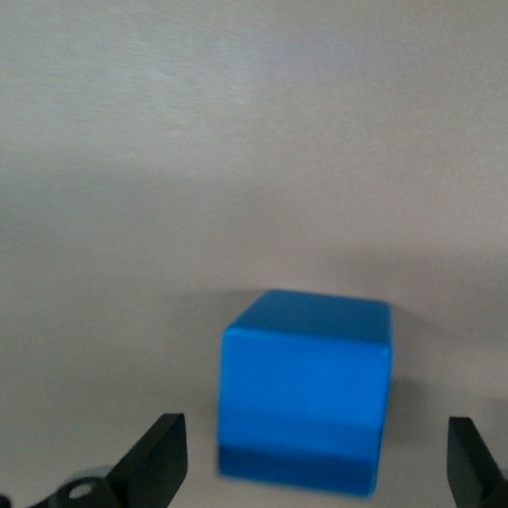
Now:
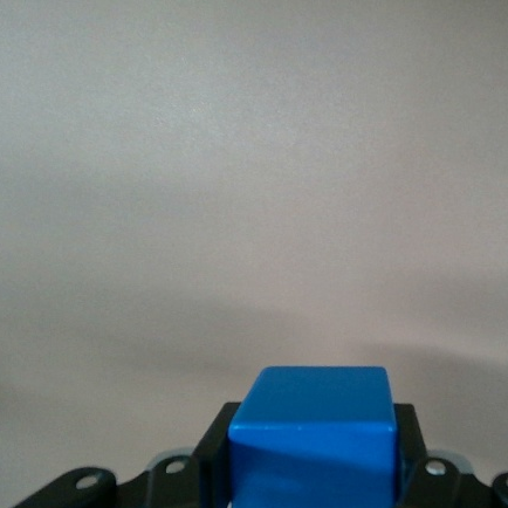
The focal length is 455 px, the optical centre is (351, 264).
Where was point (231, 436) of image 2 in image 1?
on the gripper
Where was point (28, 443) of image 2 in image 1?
out of view
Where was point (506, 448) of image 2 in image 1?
[503, 348]
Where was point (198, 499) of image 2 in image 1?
on the gripper
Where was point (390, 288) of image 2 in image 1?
[297, 77]
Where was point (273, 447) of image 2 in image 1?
moved
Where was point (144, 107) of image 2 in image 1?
out of view
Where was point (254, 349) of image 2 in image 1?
[80, 204]
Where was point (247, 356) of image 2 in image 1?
[70, 217]
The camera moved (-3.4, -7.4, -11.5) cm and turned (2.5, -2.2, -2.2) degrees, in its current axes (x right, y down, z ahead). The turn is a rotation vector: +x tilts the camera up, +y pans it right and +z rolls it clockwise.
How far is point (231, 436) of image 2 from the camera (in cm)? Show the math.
Same point in image 1: it moves with the camera, so can't triangulate
Estimated depth ≈ 12.4 cm
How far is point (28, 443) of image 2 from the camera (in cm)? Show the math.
Same point in image 1: out of view, so can't triangulate
Estimated depth ≈ 32.4 cm
